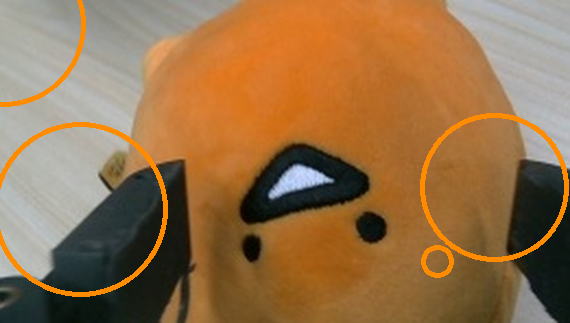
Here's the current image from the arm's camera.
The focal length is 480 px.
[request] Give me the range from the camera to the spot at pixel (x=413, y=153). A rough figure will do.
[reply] It's roughly 9 centimetres from the lens.
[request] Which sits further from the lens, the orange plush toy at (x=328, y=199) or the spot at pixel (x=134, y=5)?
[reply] It's the spot at pixel (x=134, y=5).
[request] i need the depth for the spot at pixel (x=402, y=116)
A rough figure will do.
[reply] 10 centimetres, roughly.
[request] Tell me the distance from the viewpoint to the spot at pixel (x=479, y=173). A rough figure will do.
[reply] The camera is 10 centimetres from the spot at pixel (x=479, y=173).
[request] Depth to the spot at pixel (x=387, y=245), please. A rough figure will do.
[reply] Maybe 9 centimetres.
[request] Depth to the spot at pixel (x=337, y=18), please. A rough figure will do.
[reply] About 11 centimetres from the camera.
